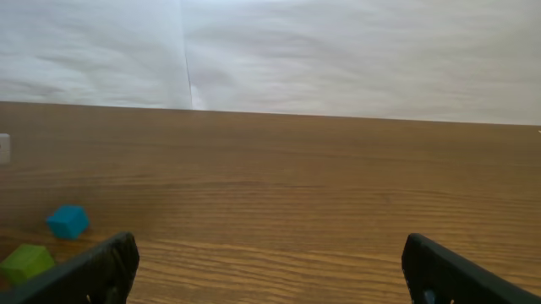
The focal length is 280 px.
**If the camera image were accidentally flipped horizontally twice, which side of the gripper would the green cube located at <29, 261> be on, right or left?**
Left.

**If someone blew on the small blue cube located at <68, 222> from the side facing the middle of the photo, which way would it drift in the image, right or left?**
Left.

